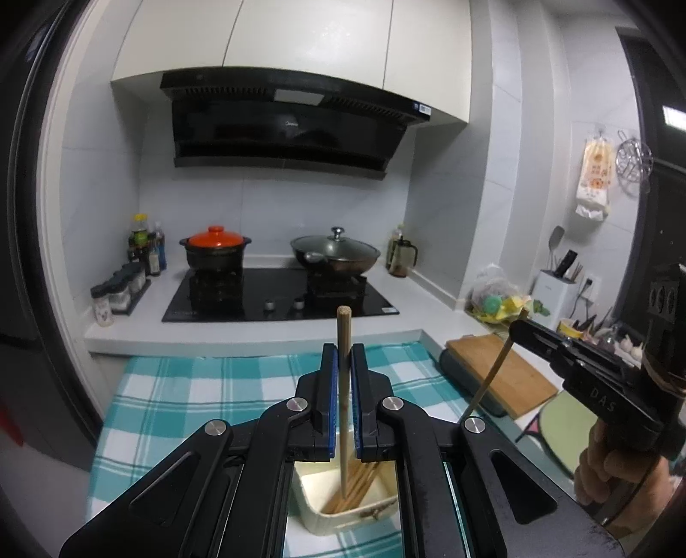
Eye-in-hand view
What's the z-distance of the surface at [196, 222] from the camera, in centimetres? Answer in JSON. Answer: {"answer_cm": 99.0}
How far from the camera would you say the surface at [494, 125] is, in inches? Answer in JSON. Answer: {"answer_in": 27.7}
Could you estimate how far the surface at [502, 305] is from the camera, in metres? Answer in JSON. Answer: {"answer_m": 0.783}
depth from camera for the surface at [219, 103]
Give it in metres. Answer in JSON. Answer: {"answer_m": 0.661}
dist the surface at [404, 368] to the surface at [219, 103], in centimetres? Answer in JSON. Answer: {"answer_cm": 101.5}
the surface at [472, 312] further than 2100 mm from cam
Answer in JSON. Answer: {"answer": false}
